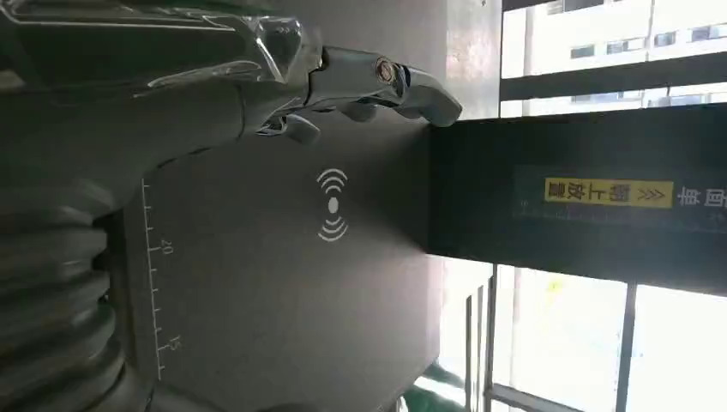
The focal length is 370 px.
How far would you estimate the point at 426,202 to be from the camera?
495 millimetres
